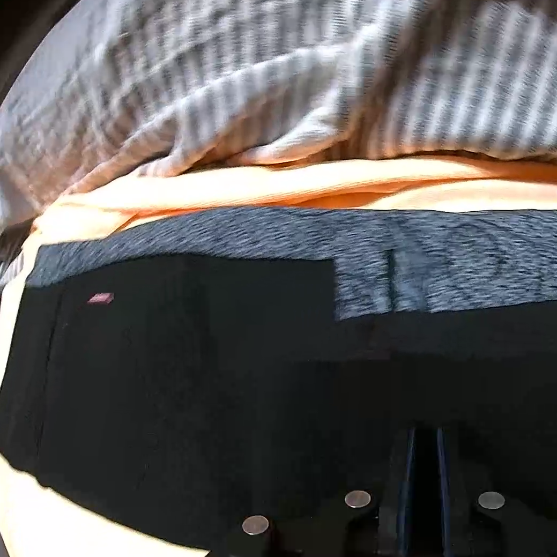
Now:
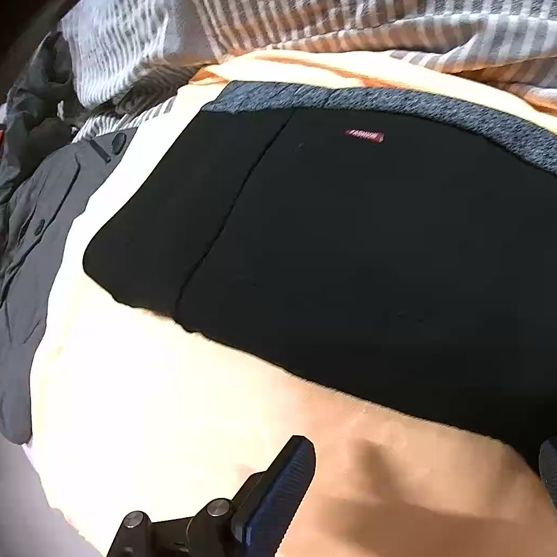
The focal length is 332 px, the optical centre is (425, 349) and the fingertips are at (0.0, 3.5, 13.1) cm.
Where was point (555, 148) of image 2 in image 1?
[262, 227]
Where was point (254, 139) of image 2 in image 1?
[48, 318]
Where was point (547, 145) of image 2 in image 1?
[252, 228]
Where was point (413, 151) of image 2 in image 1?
[134, 298]
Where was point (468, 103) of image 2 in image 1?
[170, 221]
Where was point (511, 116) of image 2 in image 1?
[211, 213]
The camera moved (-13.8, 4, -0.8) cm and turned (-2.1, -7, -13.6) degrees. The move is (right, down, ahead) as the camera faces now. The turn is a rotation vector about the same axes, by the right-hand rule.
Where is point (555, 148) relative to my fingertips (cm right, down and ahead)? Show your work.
In image 1: (262, 227)
Lens distortion: too large to triangulate
Estimated depth ≈ 17.7 cm
Right of the camera ≈ 8.6 cm
Down from the camera ≈ -13.3 cm
Offset = (right, down, depth) - fingertips = (8.6, -13.3, 17.7) - (0.0, 3.5, 13.1) = (8.6, -16.8, 4.6) cm
Between the fingers? no
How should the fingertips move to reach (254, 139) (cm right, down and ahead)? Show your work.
In image 1: (48, 318)
Lens distortion: too large to triangulate
Estimated depth ≈ 15.1 cm
Right of the camera ≈ -10.4 cm
Down from the camera ≈ -12.8 cm
Offset = (right, down, depth) - fingertips = (-10.4, -12.8, 15.1) - (0.0, 3.5, 13.1) = (-10.4, -16.3, 2.0) cm
Between the fingers? no
